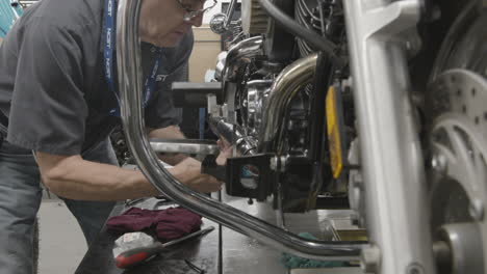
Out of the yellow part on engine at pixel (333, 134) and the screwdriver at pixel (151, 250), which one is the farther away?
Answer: The screwdriver
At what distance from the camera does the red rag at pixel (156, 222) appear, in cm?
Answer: 172.0 cm
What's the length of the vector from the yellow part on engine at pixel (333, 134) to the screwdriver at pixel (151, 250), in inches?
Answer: 30.8 in
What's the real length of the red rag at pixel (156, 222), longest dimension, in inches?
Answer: 10.6 in
